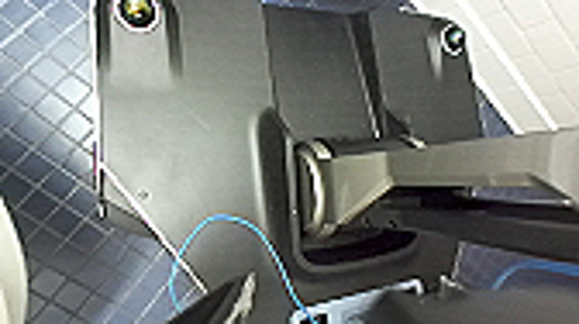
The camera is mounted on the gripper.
distance camera point (404, 267)
Answer: I'd say 47.7 centimetres.
Taking depth into account, what's the distance between point (535, 98) and point (404, 267)?
Answer: Close to 76.3 centimetres.
Point (305, 253) is less than 70 centimetres from camera, true? (yes/no)
Answer: Yes
How much distance lies between point (566, 43) and point (36, 43), point to point?
Answer: Approximately 114.5 centimetres.
Which is closest to the camera between point (36, 43) and point (535, 98)?
Answer: The closer one is point (36, 43).
